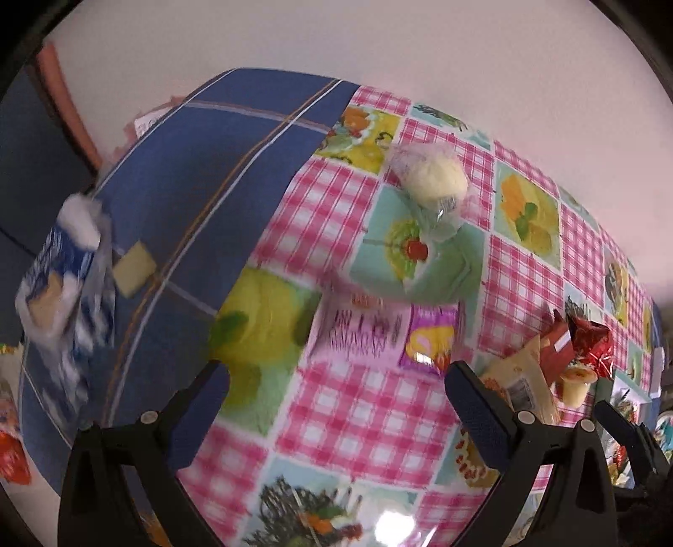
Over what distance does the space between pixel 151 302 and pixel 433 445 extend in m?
0.251

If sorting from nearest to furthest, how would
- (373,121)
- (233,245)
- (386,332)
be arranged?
1. (386,332)
2. (233,245)
3. (373,121)

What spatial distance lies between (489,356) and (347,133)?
270 mm

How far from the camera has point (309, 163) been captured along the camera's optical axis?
23.1 centimetres

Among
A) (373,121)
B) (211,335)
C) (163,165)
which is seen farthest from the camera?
(373,121)

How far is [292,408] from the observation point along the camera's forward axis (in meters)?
0.162

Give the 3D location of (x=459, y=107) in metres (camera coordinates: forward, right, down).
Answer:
(0.263, 0.172, -0.251)

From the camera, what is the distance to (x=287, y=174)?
0.226 meters

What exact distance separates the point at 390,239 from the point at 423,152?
0.086 meters

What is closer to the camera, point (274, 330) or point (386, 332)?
point (386, 332)

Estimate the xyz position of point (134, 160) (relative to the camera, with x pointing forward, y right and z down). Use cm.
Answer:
(22.3, -25.4, -16.3)

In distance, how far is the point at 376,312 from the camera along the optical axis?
0.498ft

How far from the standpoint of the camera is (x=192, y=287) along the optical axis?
0.182 meters

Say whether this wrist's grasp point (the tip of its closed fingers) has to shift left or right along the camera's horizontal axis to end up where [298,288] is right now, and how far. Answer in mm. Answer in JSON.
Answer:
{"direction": "left", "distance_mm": 27}

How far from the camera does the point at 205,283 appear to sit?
0.606ft

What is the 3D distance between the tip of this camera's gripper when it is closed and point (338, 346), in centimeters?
2.2

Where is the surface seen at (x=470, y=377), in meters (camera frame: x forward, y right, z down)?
(0.089, 0.054, 0.035)

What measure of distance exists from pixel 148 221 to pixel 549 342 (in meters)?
0.393

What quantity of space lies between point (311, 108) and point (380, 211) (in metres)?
0.179

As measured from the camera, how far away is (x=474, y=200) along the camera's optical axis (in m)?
0.238

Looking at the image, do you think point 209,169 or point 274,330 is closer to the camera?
point 274,330

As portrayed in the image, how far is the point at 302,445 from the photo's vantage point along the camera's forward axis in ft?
0.506

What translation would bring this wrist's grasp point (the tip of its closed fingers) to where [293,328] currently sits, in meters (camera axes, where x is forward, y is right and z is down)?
(0.050, -0.029, -0.007)

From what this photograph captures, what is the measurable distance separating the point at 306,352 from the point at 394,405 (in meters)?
0.074

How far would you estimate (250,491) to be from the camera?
0.447 ft

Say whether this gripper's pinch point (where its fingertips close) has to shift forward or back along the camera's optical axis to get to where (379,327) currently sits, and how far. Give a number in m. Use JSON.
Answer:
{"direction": "forward", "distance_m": 0.019}

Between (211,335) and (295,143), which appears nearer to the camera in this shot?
(211,335)
